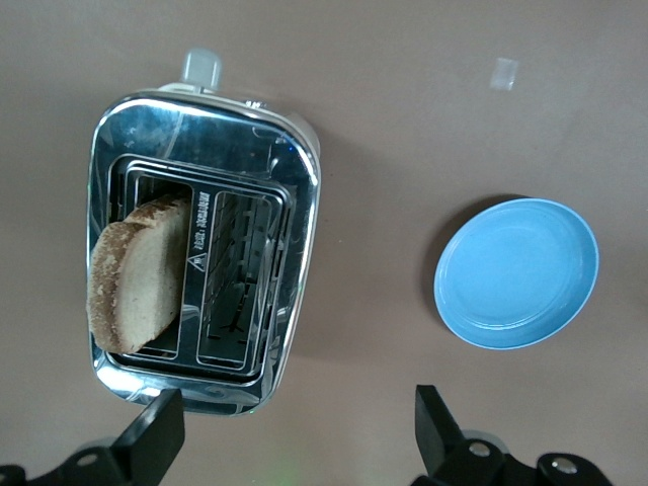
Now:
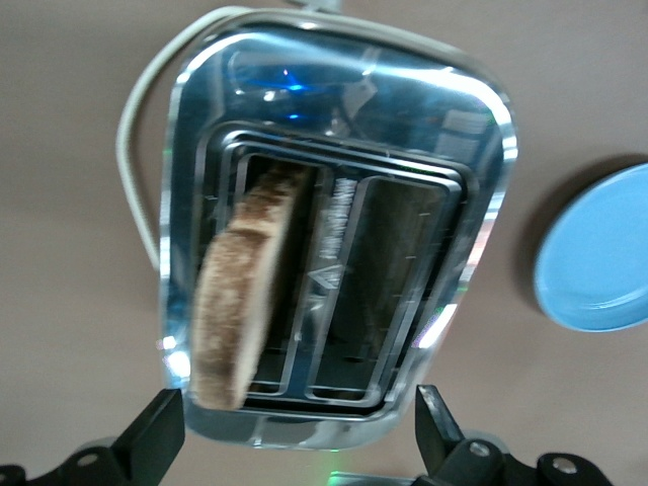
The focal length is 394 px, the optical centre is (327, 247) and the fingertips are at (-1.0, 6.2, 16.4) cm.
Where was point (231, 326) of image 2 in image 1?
[110, 278]
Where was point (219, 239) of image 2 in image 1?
[110, 225]
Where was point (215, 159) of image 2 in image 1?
[120, 178]
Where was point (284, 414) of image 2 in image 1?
[177, 376]
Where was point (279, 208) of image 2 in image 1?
[163, 212]
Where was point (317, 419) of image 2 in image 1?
[206, 383]
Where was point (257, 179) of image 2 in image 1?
[161, 196]
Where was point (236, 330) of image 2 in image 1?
[114, 282]
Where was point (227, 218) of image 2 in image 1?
[127, 217]
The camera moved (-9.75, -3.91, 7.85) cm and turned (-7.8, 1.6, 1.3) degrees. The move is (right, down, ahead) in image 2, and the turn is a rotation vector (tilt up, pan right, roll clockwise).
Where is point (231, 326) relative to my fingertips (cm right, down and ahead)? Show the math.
Same point in image 1: (110, 278)
Lens distortion: small
With the camera's turn undone = (110, 278) rotated by (7.8, -1.6, -1.3) degrees = (96, 229)
Shift in x = 96 - 231 = -135 px
Pixels from centre = 96 - 327 = -231 px
Depth = (focal length * move right - pixels from centre * move ahead) / shift = (394 * (-9.75) - (-231) * 7.85) / (-135) = (-3841.5 - (-1813.35)) / (-135) = -2028.15 / (-135) = 15.0 cm
Right of the camera = (x - centre x) * depth / focal length = (231 - 327) * 15.0 / 394 = -3.7 cm
Down from the camera = (y - centre y) * depth / focal length = (326 - 247) * 15.0 / 394 = 3.0 cm
From the fingertips = (right, down, depth) - fingertips = (-3.7, 3.0, 15.0) - (-1.0, 6.2, 16.4) = (-2.7, -3.2, -1.4) cm
Between the fingers? no
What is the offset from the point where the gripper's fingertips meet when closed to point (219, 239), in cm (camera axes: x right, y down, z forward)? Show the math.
Same point in image 1: (110, 225)
Lens distortion: small
With the camera's turn undone = (110, 225) rotated by (7.8, -1.6, -1.3) degrees = (91, 175)
Shift in x = 91 - 219 = -128 px
Pixels from centre = 91 - 327 = -236 px
Depth = (focal length * move right - pixels from centre * move ahead) / shift = (394 * (-9.75) - (-236) * 7.85) / (-128) = (-3841.5 - (-1852.6)) / (-128) = -1988.9 / (-128) = 15.5 cm
Right of the camera = (x - centre x) * depth / focal length = (219 - 327) * 15.5 / 394 = -4.2 cm
Down from the camera = (y - centre y) * depth / focal length = (239 - 247) * 15.5 / 394 = -0.3 cm
From the fingertips = (right, down, depth) - fingertips = (-4.2, -0.3, 15.5) - (-1.0, 6.2, 16.4) = (-3.2, -6.5, -0.9) cm
Between the fingers? no
